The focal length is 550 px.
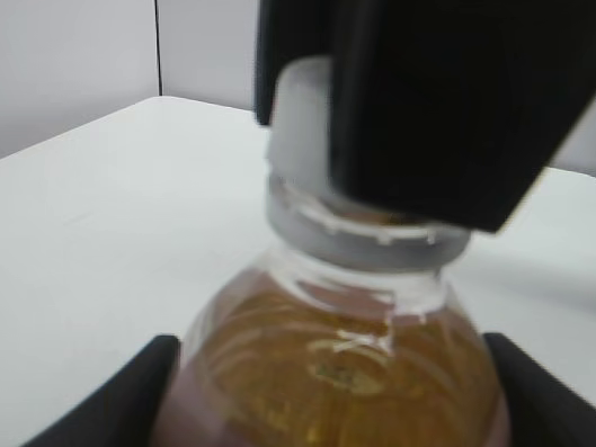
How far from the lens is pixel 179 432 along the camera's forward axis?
0.300 ft

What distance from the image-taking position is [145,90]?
2.422 feet

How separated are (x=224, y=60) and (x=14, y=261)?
1.320 ft

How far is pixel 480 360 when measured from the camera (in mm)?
108

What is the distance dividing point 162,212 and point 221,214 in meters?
0.05

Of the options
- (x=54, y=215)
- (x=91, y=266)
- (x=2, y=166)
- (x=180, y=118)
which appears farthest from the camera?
(x=180, y=118)

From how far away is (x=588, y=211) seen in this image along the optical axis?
0.52 meters

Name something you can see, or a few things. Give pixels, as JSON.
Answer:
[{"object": "cap", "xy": [299, 117]}]

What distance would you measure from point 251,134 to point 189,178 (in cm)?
13.7

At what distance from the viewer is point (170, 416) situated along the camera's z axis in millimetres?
97

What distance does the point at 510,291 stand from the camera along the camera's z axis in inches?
15.43

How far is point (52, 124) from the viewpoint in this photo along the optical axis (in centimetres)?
62.9

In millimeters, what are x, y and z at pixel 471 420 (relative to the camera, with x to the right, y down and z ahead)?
(31, 35, 99)

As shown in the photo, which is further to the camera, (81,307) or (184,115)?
(184,115)

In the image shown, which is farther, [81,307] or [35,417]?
[81,307]

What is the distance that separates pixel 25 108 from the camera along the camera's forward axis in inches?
23.39

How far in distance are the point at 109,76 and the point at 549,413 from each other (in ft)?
2.24

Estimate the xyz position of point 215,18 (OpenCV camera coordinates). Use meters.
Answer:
(-0.100, -0.250, 0.678)
